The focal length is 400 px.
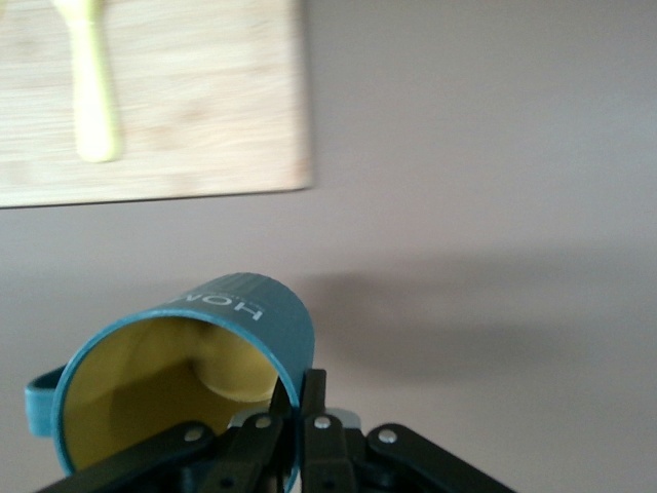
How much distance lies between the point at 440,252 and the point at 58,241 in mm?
327

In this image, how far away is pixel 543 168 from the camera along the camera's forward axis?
1.017 feet

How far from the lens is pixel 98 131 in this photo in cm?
32.3

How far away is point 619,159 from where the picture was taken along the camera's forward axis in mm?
306

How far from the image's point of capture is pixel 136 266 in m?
0.34

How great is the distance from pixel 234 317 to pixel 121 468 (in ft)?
0.17

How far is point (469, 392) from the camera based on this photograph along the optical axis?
0.33 m

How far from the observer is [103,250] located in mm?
340

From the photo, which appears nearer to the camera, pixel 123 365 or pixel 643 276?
pixel 123 365

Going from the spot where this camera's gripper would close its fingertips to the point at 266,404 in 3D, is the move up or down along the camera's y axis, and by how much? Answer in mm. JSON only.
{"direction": "down", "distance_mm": 28}

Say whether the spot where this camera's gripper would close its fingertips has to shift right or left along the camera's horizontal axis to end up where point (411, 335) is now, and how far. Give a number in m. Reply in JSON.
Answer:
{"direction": "right", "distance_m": 0.078}

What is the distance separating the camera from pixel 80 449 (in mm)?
136

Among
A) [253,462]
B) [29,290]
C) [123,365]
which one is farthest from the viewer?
[29,290]

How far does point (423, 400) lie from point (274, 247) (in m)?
0.18

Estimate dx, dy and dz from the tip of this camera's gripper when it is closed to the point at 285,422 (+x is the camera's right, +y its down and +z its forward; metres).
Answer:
(-0.003, -0.005, -0.040)

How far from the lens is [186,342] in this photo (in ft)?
0.68

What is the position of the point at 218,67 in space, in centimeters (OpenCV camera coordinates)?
(-8.9, -14.2, 31.1)

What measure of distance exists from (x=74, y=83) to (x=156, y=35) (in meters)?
0.08

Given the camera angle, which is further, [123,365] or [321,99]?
[321,99]

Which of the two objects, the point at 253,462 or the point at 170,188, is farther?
the point at 170,188

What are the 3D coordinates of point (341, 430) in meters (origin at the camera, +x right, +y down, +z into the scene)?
(0.003, 0.053, 0.115)

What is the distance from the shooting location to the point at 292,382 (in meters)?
0.13

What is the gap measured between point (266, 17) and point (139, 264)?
22.6 centimetres

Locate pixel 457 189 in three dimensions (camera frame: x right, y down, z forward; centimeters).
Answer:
(10.0, -4.7, 31.6)

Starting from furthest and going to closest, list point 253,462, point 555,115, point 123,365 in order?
point 555,115 > point 123,365 > point 253,462

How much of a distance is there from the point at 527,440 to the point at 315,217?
26.1cm

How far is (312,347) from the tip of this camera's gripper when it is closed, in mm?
25
